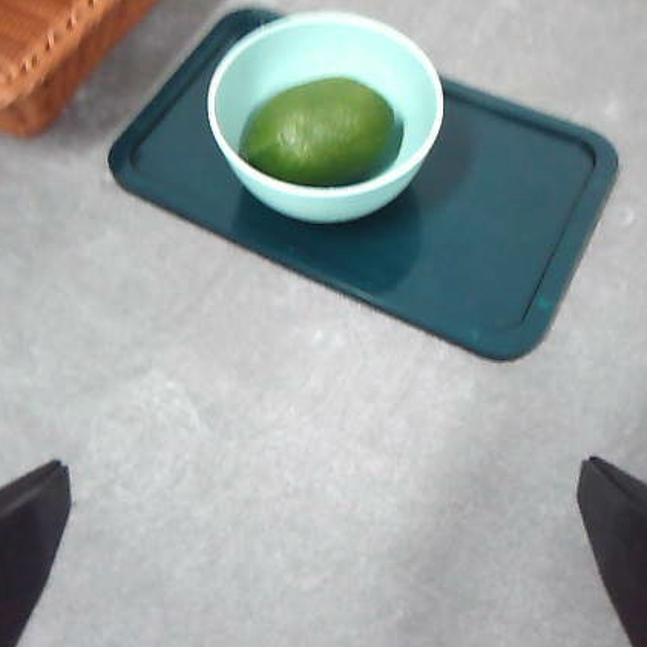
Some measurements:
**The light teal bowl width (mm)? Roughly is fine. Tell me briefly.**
Roughly 119mm.

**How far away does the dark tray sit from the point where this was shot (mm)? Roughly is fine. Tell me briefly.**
It's about 382mm away.

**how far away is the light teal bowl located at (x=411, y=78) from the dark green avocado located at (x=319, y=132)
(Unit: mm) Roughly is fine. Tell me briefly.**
They're about 64mm apart.

